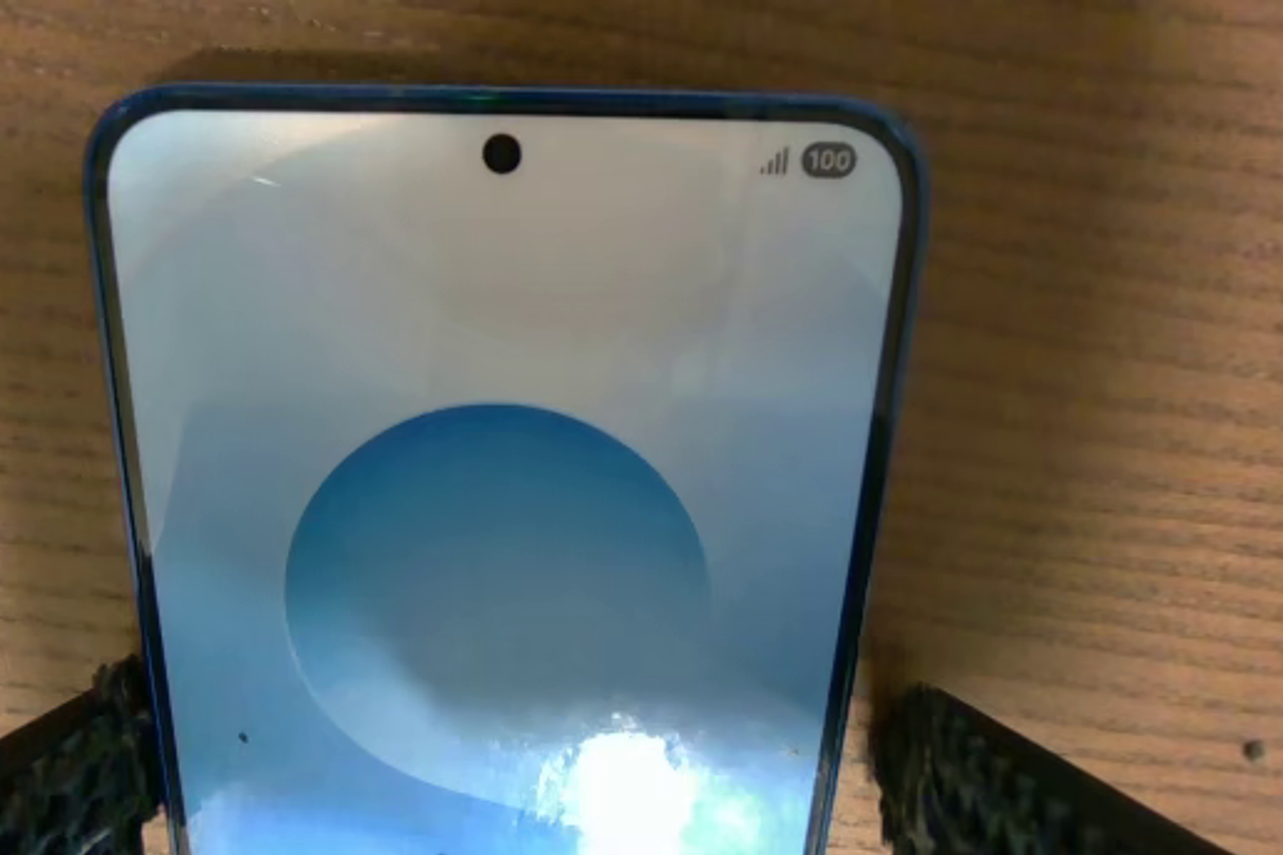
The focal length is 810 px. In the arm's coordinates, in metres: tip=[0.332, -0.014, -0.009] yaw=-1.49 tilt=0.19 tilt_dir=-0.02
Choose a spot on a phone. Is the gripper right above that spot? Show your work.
Phone: pixel (505, 314)
Spot straight below the gripper: (518, 733)
Gap right in the picture ≈ -0.002 m
Gap up in the picture ≈ 0.050 m
Picture right, in the arm's axes = (cos(yaw), sin(yaw)) = (cos(-1.49), sin(-1.49)) = (0.081, -0.997)
Picture up, in the arm's axes = (-sin(yaw), cos(yaw)) = (0.997, 0.081)
Move = gap right × picture right + gap up × picture up = -0.002 × (0.081, -0.997) + 0.050 × (0.997, 0.081) = (0.050, 0.006) m
New position = tip + move = (0.332, -0.014) + (0.050, 0.006) = (0.382, -0.008) m
Distance to move = √(0.050² + 0.006²) = 0.050 m
Lined up (within 0.02 m)? 0.050 ≥ 0.02, so no
